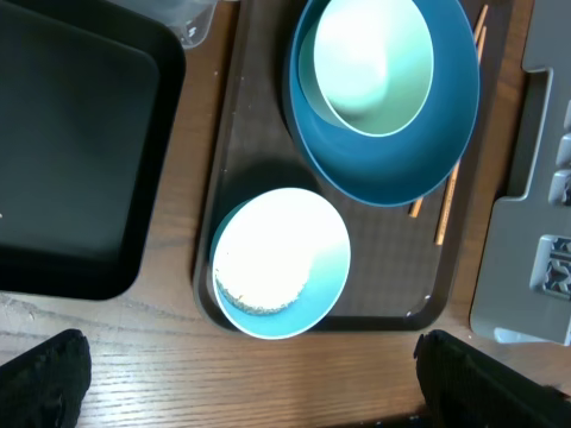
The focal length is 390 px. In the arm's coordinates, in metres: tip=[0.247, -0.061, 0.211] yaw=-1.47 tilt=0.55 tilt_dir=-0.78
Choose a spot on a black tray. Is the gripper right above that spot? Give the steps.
Black tray: at (26, 87)
Spot straight below the gripper: (130, 228)
Offset right in the picture ≈ -0.064 m
Offset up in the picture ≈ 0.097 m
Picture right, in the arm's axes = (cos(yaw), sin(yaw)) = (cos(-1.47), sin(-1.47)) = (0.101, -0.995)
Picture up, in the arm's axes = (-sin(yaw), cos(yaw)) = (0.995, 0.101)
Move = offset right * picture right + offset up * picture up = -0.064 * (0.101, -0.995) + 0.097 * (0.995, 0.101) = (0.090, 0.073) m
New position = tip + move = (0.247, -0.061) + (0.090, 0.073) = (0.337, 0.012) m
Distance to move = sqrt(0.090^2 + 0.073^2) = 0.116 m
Lined up (within 0.02 m)? 0.116 >= 0.02, so no
